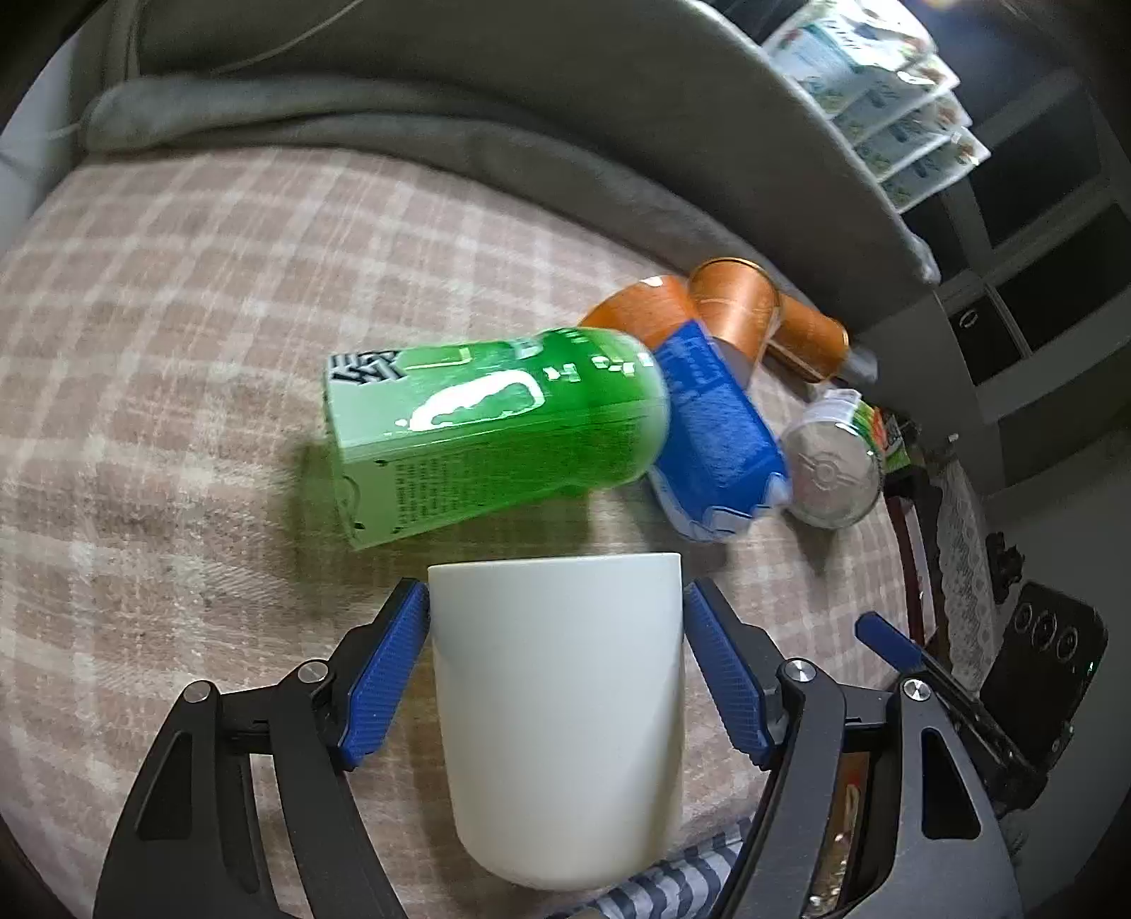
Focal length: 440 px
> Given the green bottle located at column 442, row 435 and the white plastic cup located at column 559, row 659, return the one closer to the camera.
The white plastic cup.
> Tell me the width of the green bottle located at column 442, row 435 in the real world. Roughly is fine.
5 cm.
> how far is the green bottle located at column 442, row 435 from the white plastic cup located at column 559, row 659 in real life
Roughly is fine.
6 cm.
